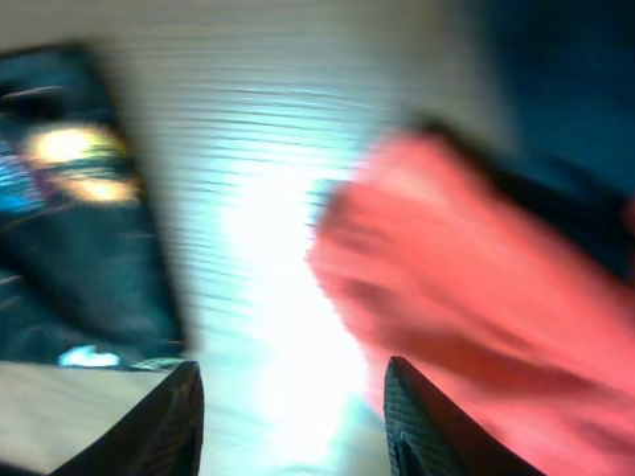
the cloth at column 569, row 355 lateral side:
right
lateral correction for the black fabric at column 20, row 265:
left by 15.1 cm
the cloth at column 569, row 355 depth (from camera):
17.5 cm
TCP to the black fabric at column 20, row 265 along tool axis:
13.6 cm
